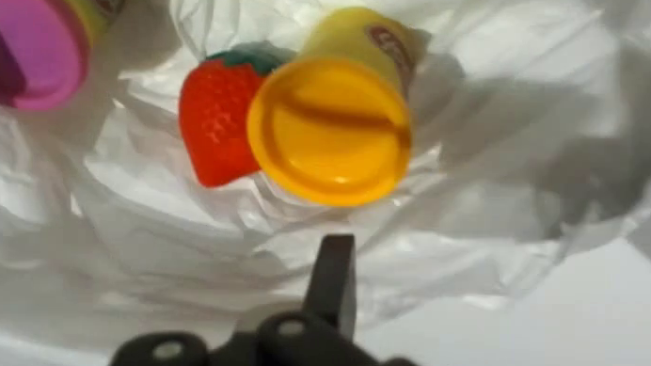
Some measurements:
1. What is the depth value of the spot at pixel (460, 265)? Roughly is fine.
24 centimeters
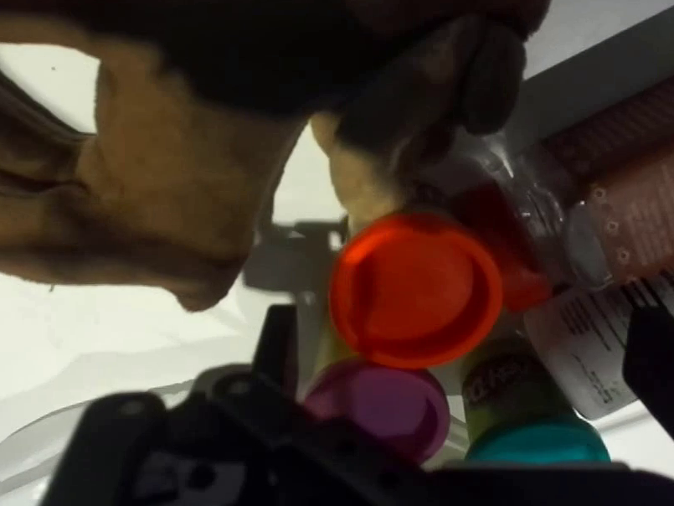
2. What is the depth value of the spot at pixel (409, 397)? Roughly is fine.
20 centimeters
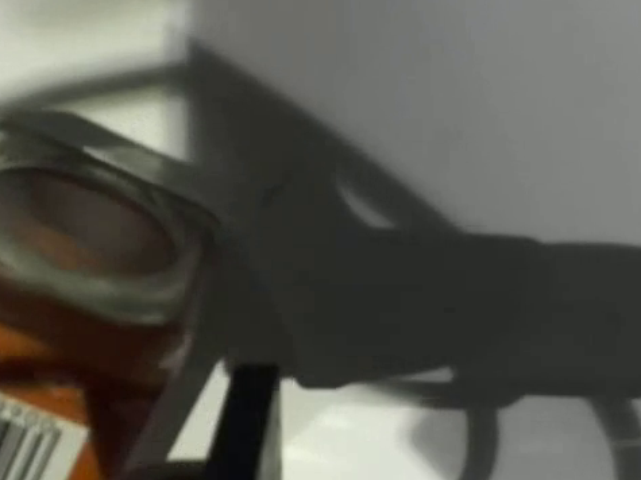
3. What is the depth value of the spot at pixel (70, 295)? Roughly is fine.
14 centimeters
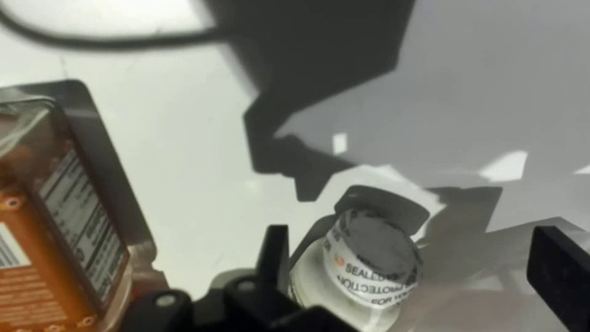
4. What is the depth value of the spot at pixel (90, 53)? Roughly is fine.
15 centimeters
